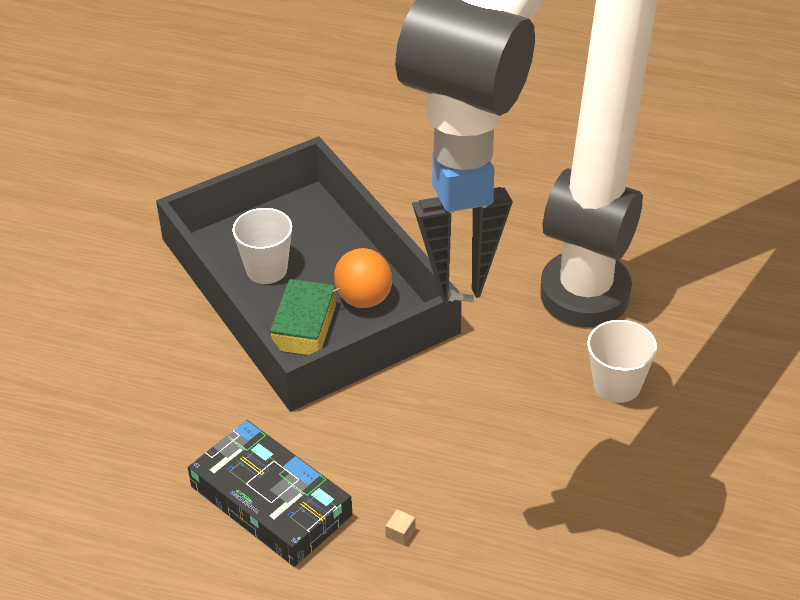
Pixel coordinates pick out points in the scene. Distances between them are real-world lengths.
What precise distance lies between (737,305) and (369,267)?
1.650 feet

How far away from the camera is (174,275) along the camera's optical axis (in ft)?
7.243

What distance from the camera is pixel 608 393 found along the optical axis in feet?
6.629

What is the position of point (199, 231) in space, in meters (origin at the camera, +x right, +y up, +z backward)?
(-0.286, 0.098, -2.265)

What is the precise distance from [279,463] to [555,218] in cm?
47.2

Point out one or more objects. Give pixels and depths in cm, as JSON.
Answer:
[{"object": "sponge", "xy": [303, 316], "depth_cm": 209.1}]

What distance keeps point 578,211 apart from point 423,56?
60.3cm

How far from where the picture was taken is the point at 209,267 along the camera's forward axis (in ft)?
6.924

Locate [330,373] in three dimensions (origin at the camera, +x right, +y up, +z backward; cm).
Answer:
(-8.9, -9.4, -202.4)

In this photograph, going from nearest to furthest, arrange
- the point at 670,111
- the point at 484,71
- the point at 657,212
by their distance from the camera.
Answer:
the point at 484,71
the point at 657,212
the point at 670,111

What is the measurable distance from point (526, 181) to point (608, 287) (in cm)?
28.1

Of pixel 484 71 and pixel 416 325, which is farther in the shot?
pixel 416 325

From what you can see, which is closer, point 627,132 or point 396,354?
point 627,132

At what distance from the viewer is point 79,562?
1.872 m

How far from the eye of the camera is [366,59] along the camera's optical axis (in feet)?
8.356

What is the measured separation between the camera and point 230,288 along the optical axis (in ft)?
6.831

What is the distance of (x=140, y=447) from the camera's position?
1993mm

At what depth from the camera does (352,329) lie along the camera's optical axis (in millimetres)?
2126
